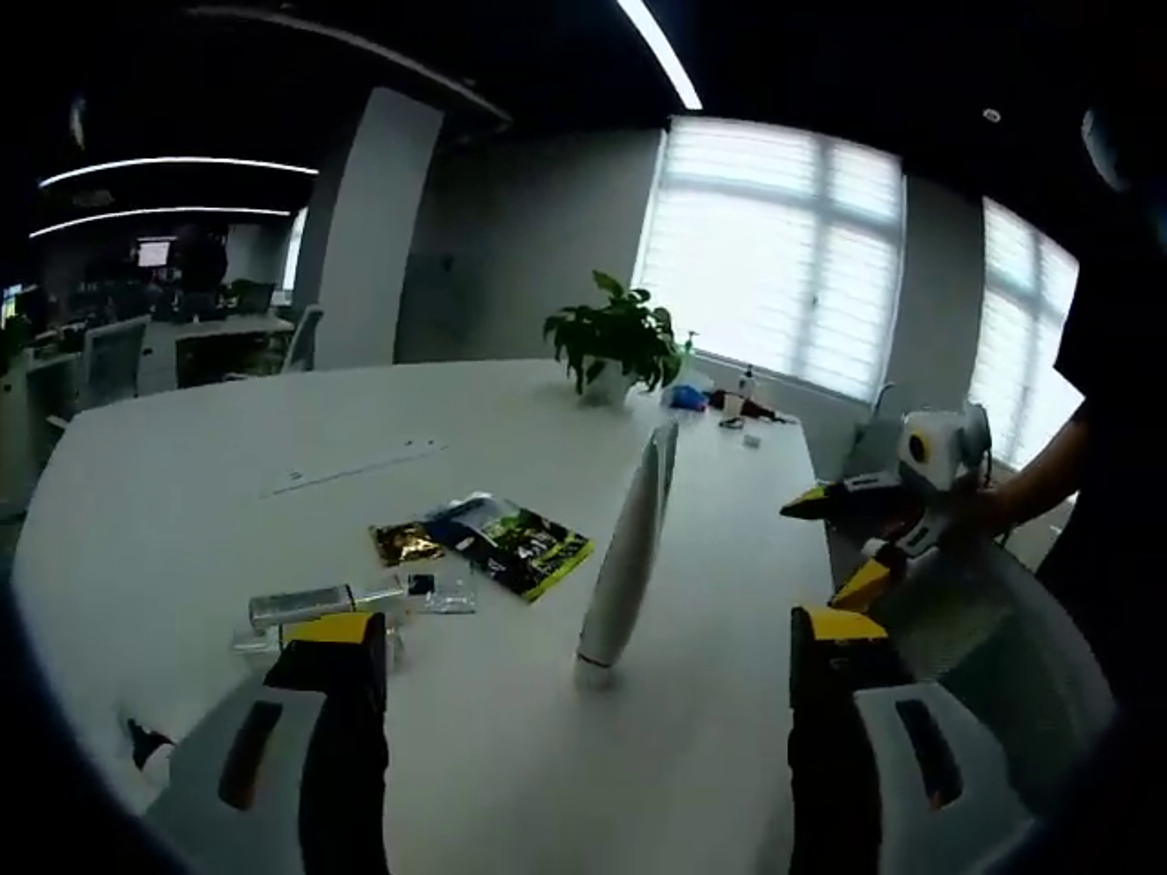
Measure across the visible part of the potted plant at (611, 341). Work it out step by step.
Physical size ≈ 31.5 cm
Endpoints: (577, 307), (655, 385)
Size in the image = sqrt((655 - 577)^2 + (385 - 307)^2) = 110 px
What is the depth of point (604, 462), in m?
0.65
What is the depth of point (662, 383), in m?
1.15
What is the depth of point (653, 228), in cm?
242.7
